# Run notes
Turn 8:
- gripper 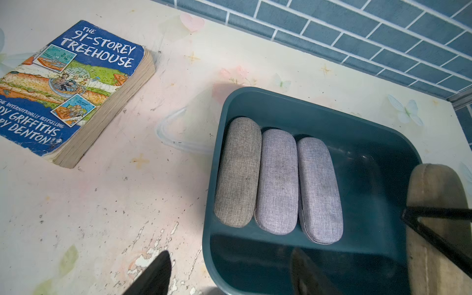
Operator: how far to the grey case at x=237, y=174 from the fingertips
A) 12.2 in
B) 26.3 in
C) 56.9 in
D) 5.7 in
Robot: D
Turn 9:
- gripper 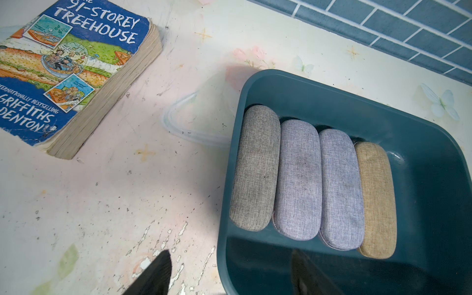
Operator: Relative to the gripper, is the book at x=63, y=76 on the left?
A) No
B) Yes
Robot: B
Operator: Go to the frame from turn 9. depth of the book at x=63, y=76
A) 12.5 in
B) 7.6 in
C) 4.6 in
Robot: B
